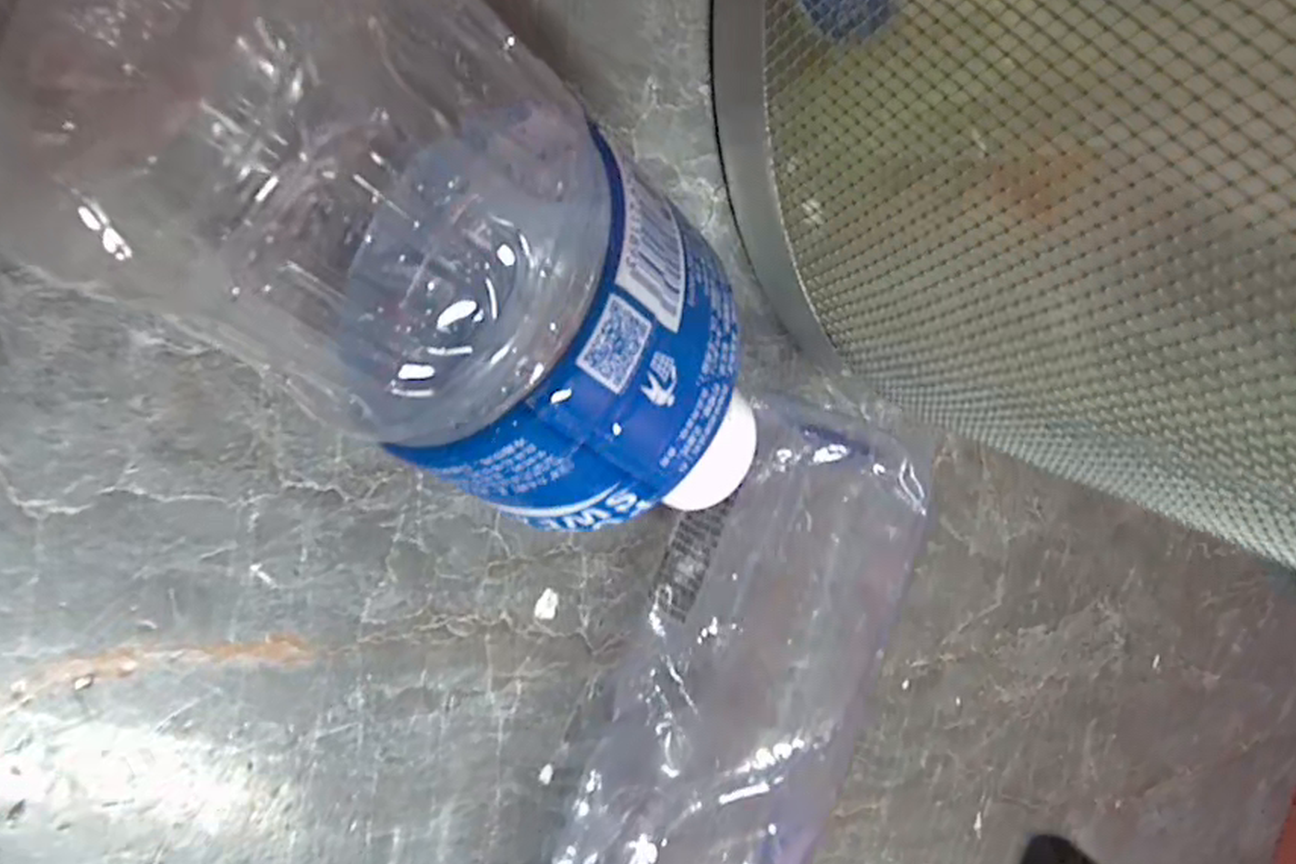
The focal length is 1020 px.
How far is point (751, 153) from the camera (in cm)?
24.2
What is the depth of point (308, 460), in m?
0.203
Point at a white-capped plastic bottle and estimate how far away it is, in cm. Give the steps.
Position in the image: (751, 663)
Edge pixels: (583, 778), (811, 856)
Span in the image = √((811 - 583)² + (856 - 778)²) = 241 px
Real span ≈ 5.5 cm
Depth = focal length × real span / span in the image = 1020 × 5.5 / 241 = 23.3 cm
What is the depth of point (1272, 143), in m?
0.160
